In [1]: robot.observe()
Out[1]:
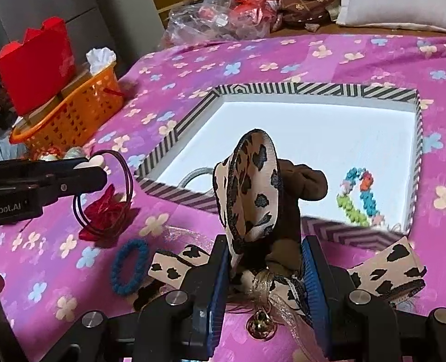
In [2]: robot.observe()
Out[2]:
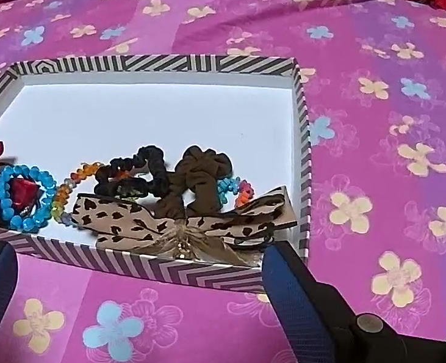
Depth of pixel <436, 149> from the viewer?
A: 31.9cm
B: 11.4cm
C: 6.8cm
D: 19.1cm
A
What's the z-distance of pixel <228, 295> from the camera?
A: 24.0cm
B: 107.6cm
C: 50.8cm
A
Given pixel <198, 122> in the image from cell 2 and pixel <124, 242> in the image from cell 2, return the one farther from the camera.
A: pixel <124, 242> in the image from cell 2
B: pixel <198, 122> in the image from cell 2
B
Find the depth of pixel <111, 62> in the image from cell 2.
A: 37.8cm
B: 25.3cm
A
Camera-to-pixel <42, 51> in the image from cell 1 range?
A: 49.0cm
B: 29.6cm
A
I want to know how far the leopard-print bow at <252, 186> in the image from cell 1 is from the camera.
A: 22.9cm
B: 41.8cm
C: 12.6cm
C
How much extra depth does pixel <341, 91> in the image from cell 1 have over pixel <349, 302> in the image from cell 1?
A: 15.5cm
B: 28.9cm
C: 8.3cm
B
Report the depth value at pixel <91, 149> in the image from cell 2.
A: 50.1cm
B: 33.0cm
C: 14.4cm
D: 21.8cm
B
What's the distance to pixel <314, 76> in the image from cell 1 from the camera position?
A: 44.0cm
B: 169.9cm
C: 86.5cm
A
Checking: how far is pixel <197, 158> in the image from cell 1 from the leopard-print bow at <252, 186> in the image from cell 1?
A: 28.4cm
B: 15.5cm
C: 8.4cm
A
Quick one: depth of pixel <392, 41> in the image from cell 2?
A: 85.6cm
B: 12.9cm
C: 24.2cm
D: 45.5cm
D
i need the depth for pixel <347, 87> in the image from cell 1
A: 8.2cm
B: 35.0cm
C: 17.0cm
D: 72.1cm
B
